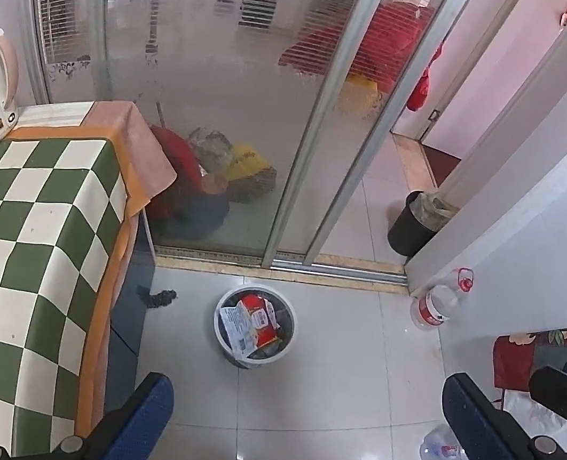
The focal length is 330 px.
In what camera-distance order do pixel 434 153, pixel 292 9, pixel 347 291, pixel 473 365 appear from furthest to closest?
pixel 434 153 → pixel 347 291 → pixel 473 365 → pixel 292 9

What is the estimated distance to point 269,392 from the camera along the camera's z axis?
3.406 feet

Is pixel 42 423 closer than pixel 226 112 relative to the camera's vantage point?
Yes

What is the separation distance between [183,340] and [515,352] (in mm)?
1132

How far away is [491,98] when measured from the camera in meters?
1.736

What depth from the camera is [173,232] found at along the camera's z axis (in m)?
1.181

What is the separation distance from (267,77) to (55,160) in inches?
18.50

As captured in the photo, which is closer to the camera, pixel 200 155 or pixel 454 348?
pixel 200 155

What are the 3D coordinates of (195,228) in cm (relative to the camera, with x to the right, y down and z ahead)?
(-32.3, -0.9, 116.7)

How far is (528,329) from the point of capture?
0.812 m

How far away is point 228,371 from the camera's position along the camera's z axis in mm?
1052

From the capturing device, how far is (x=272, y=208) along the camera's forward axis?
41.47 inches

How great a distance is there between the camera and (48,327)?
33.3 centimetres

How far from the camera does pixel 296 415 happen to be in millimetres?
1007

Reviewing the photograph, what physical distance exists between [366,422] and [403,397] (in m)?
0.204

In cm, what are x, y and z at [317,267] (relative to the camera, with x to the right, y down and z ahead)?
(14.5, 16.1, 137.5)

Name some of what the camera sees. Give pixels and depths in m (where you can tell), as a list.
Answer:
- glass sliding door [223, 78]
- crushed clear plastic bottle [440, 448]
- small white trash bin [255, 327]: 0.901 m

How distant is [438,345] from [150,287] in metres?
1.268
